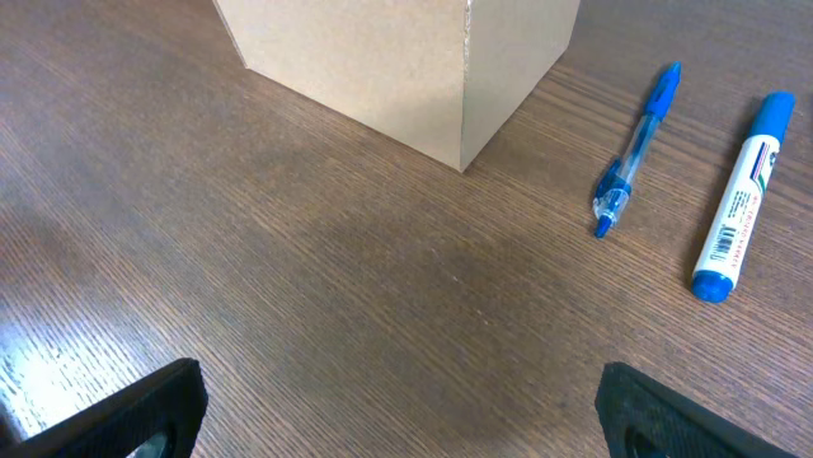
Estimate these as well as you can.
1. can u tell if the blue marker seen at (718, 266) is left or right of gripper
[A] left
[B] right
[B] right
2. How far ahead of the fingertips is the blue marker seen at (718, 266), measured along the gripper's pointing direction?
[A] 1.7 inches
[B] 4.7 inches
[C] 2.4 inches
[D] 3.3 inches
[D] 3.3 inches
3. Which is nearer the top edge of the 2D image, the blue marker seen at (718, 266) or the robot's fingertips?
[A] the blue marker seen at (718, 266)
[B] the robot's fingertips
[A] the blue marker seen at (718, 266)
